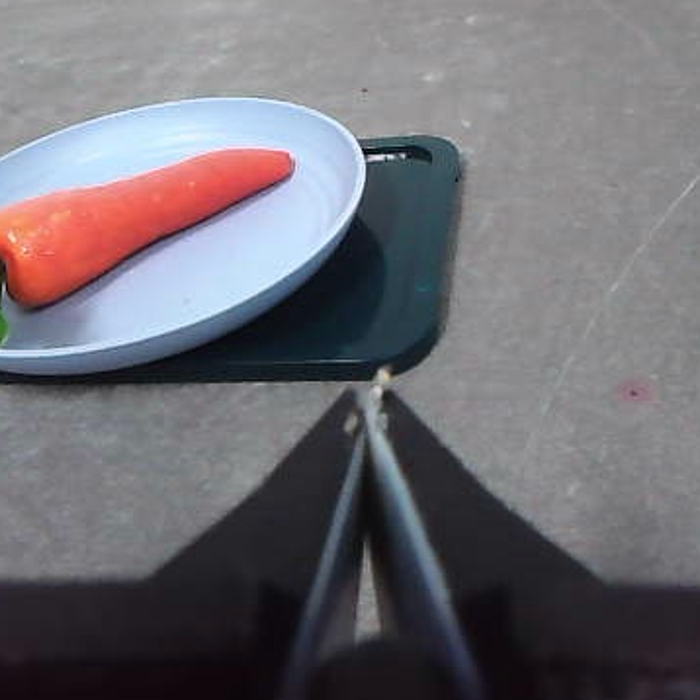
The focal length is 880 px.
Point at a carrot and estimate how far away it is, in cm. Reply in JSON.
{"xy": [59, 239], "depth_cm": 34.2}
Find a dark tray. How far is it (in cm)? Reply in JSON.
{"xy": [366, 313], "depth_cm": 33.0}
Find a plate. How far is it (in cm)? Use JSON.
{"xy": [216, 274], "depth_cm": 36.0}
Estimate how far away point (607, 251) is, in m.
0.34
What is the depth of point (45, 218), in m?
0.34
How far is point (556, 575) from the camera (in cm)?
7.9
